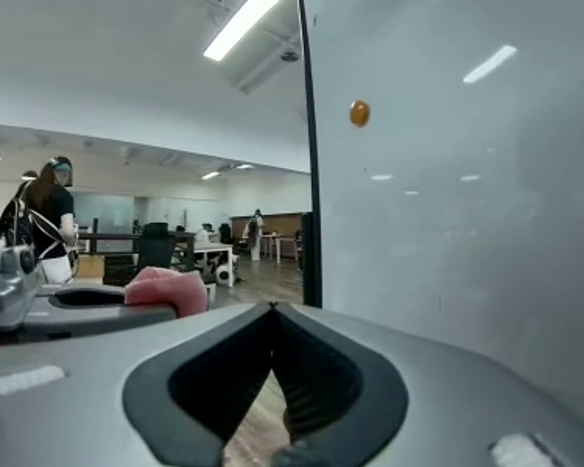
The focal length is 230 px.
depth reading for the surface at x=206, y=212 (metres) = 5.06
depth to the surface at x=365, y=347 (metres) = 0.08
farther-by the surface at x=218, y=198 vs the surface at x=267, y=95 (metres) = 1.51
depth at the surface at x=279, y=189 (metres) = 5.36
